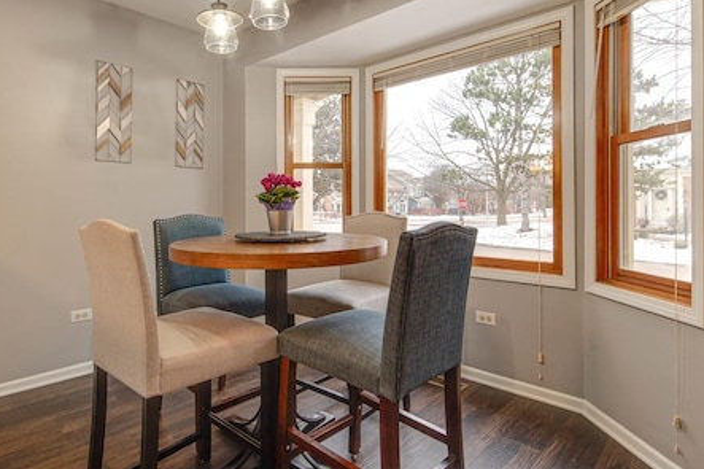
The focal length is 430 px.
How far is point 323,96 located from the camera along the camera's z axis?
3.58 m

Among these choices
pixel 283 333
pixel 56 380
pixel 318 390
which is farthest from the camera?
pixel 56 380

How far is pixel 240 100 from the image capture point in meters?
3.46

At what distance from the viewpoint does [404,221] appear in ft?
8.14

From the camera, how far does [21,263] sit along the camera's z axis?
8.06ft

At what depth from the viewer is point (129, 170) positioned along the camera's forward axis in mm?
2958

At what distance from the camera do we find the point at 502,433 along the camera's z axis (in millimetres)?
2315

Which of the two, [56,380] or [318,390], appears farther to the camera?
[56,380]

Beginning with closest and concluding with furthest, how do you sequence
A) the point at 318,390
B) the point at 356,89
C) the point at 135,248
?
the point at 135,248 < the point at 318,390 < the point at 356,89

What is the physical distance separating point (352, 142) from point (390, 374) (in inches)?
97.0

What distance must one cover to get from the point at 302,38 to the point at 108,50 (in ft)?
4.53

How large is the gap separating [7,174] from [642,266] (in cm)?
355

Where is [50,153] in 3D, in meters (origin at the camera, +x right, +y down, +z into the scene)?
(-1.96, -0.53, 2.54)

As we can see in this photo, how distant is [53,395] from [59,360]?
27 cm

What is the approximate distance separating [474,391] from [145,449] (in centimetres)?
209

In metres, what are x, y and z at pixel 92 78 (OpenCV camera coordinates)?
(-1.79, -1.07, 2.70)

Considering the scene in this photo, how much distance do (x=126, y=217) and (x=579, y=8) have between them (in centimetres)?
314

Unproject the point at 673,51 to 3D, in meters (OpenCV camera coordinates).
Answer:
(1.38, -0.81, 2.03)

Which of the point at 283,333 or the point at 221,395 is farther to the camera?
the point at 221,395

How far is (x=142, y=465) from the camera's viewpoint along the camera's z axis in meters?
1.22

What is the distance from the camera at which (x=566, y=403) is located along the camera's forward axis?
2601mm

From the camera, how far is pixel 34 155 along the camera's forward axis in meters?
2.47
